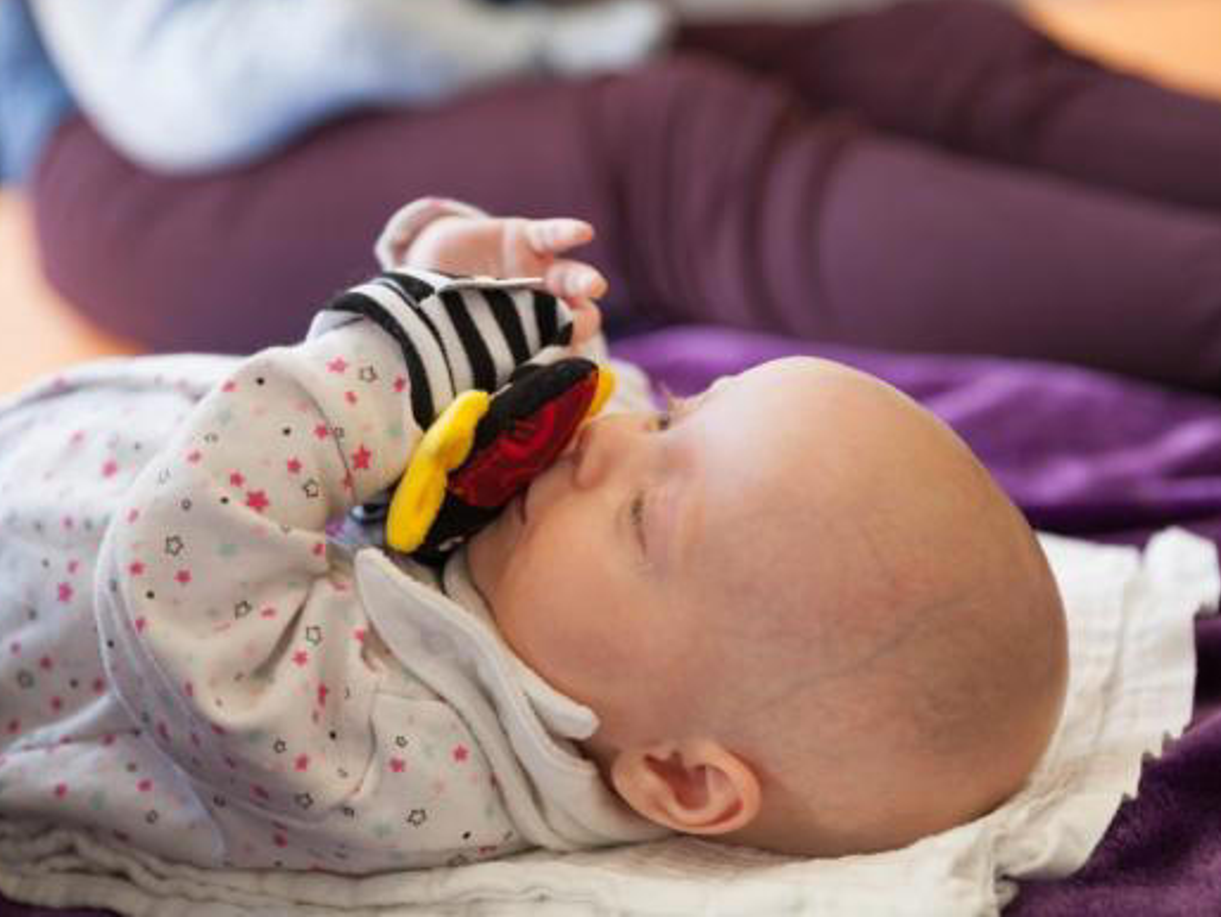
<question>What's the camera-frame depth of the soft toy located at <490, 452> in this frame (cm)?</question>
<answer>59.6 cm</answer>
